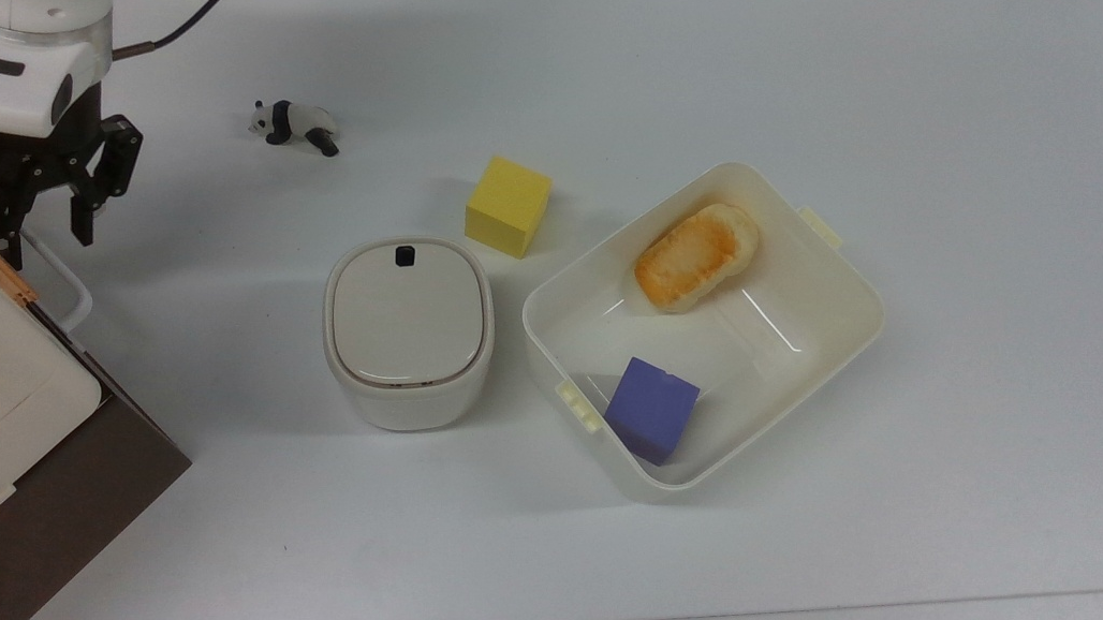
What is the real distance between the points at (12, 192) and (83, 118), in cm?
9.9
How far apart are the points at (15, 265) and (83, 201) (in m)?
0.067
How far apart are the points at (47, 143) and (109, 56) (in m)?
0.070
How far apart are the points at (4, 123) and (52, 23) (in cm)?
6.5
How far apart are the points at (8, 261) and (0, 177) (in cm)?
8.8
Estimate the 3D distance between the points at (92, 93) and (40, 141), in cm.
4.5
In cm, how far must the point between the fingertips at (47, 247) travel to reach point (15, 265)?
3.3
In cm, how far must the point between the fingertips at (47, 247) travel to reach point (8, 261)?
3.5
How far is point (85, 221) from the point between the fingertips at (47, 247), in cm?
3.7
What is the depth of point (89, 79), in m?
0.598
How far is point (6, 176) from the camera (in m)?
0.650
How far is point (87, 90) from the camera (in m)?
0.625
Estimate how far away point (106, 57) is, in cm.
61.2
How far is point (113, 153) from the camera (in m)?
0.718
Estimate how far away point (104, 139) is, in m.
0.700
